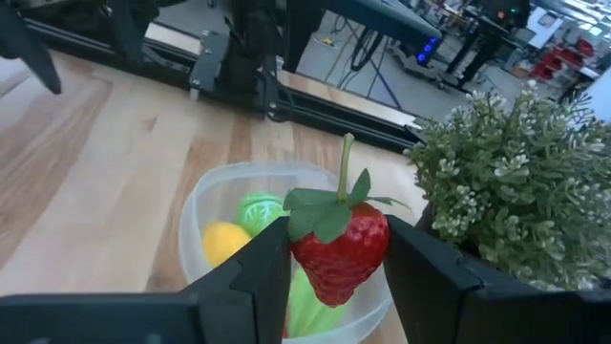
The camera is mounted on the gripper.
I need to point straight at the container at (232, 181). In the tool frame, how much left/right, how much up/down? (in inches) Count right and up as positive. [-3.1, -2.0]
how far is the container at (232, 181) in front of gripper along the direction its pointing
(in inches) 6.5
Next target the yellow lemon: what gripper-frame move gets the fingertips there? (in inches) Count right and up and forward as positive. [-2.8, -2.8, +4.1]
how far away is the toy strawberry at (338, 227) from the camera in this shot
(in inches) 3.5
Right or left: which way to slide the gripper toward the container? left
